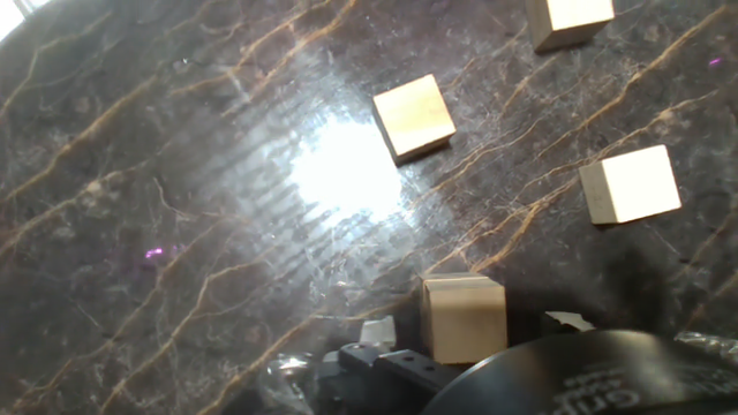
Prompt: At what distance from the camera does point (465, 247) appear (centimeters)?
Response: Maybe 26.9cm.

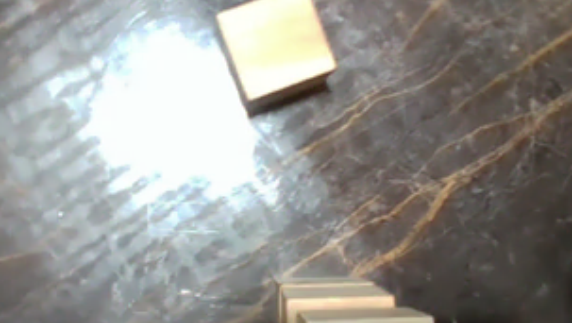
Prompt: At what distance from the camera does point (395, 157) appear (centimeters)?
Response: Maybe 30.2cm.

